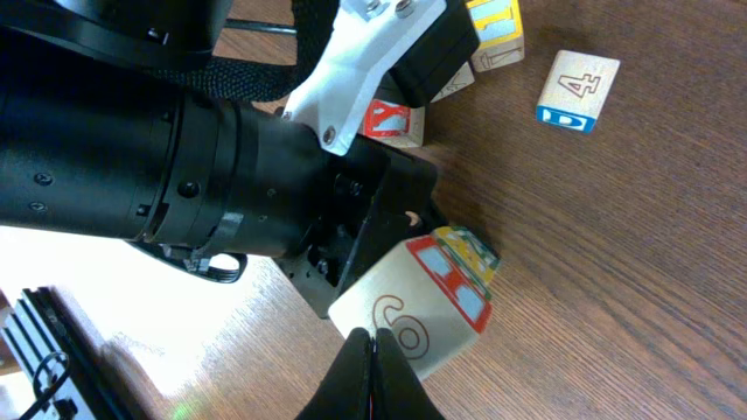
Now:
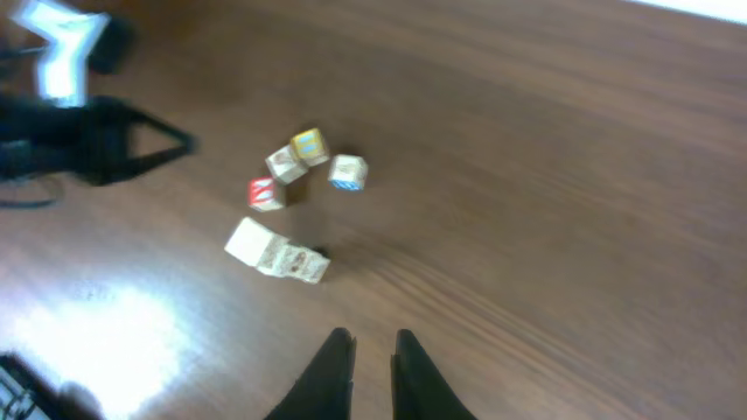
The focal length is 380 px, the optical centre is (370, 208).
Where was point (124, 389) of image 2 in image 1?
[170, 377]
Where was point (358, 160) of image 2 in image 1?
[610, 69]
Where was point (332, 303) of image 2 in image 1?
[497, 345]
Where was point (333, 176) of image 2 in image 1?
[543, 98]
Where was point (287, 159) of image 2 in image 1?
hidden
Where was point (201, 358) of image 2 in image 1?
[269, 369]
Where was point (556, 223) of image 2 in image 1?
out of view
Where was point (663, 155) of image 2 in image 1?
out of view
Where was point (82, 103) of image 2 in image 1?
out of view
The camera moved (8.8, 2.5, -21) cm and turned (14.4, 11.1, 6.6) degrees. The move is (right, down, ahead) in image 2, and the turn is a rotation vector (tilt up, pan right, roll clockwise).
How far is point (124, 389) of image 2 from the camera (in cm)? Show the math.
Same point in image 1: (170, 377)
Lens distortion: small
Corrected for the turn = (170, 377) rotated by (-14.4, -11.1, -6.6) degrees = (47, 585)
Disparity in y = 585 - 389 = 196 px
Pixels from centre = 585 - 208 = 377 px
Depth = (focal length · move down - pixels from centre · move ahead) / disparity = (380 · 2.5 - 377 · (-21)) / 196 = (950 - (-7917)) / 196 = 8867 / 196 = 45.2 cm
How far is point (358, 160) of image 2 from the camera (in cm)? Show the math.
Same point in image 1: (610, 69)
Lens distortion: small
Corrected for the turn = (610, 69) rotated by (-14.4, -11.1, -6.6) degrees = (497, 159)
Disparity in x = 497 - 358 = 139 px
Pixels from centre = 497 - 370 = 127 px
Depth = (focal length · move right - pixels from centre · move ahead) / disparity = (380 · 8.8 - 127 · (-21)) / 139 = (3344 - (-2667)) / 139 = 6011 / 139 = 43.2 cm
